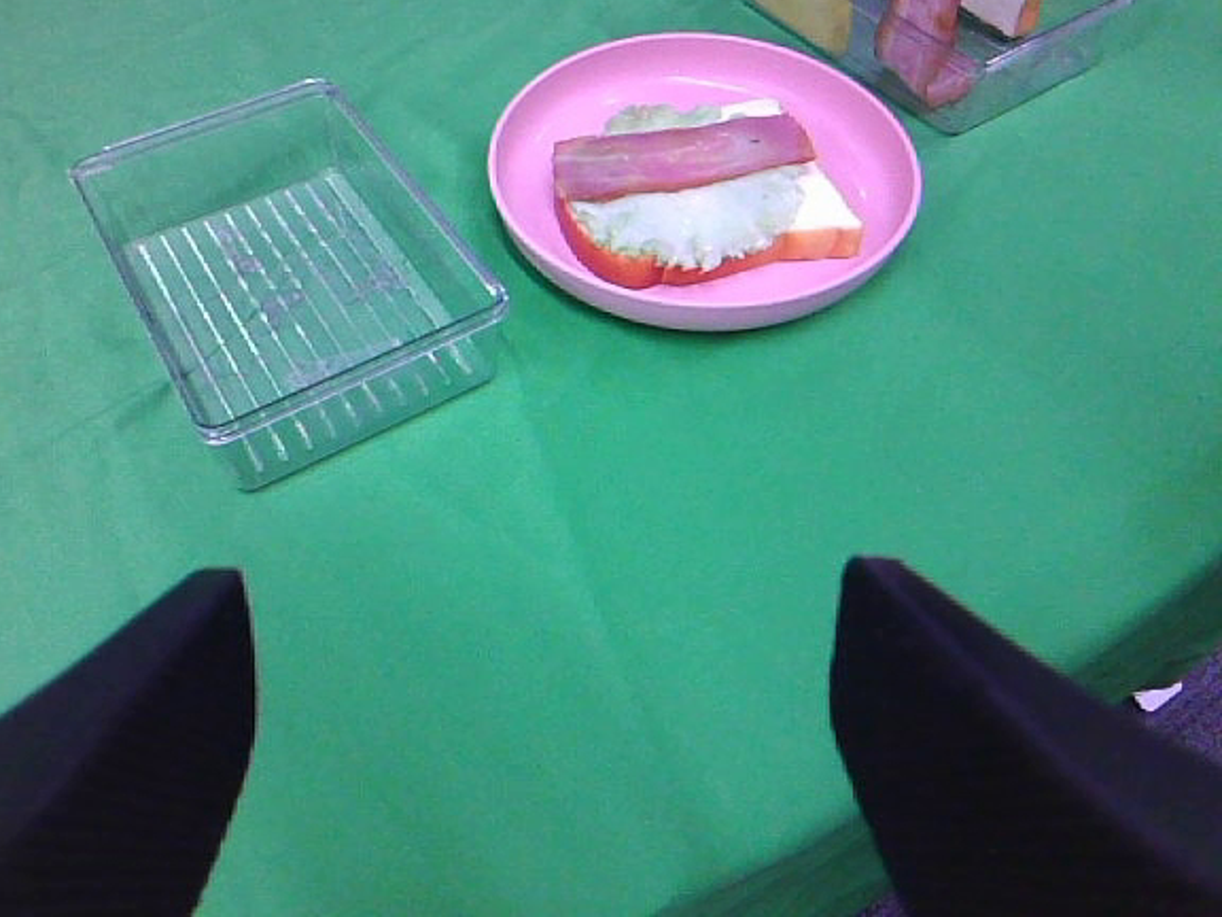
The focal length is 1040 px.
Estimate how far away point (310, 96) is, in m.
0.533
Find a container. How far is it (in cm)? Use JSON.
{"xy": [315, 302], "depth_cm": 49.9}
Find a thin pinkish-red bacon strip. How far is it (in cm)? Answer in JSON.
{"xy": [597, 168], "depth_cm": 51.6}
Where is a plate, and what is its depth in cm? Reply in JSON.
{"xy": [682, 68], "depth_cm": 58.5}
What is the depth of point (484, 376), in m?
0.460
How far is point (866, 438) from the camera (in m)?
0.443
